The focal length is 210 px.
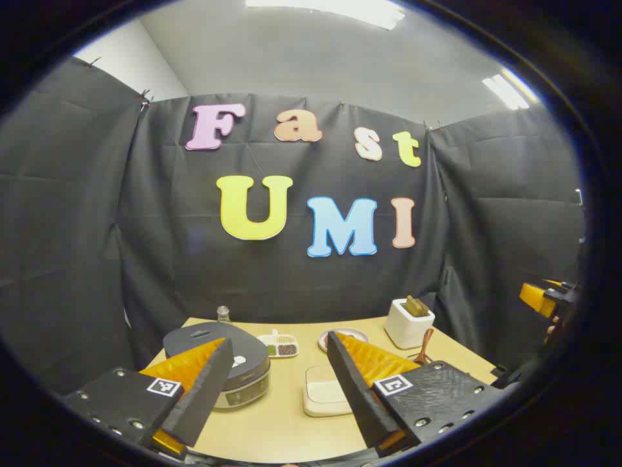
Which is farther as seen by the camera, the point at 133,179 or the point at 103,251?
the point at 133,179

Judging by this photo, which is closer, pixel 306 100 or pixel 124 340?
pixel 124 340

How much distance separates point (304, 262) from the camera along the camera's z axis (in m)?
0.972

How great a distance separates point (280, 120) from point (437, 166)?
1.070 metres

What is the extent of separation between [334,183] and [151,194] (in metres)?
0.919

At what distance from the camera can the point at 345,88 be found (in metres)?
1.031

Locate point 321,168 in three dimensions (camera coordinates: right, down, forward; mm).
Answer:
(61, -371, 996)

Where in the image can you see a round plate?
(325,342)

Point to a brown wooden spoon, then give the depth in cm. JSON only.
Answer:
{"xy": [424, 347], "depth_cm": 51.6}

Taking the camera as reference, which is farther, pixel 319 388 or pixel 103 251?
pixel 103 251

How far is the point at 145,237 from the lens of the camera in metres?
0.756

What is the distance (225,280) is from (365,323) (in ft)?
2.470

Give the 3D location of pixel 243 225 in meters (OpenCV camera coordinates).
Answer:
(-0.304, -0.043, 0.896)

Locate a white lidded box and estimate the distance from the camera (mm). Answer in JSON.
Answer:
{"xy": [325, 392], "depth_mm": 435}

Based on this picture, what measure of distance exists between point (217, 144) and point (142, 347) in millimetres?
1342

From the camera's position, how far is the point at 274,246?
3.081 feet

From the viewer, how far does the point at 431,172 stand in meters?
1.162

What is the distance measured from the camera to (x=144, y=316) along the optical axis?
0.730 metres

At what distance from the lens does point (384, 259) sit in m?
1.073

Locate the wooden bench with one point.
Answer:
(278, 416)

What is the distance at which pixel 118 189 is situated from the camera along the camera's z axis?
2.217 ft
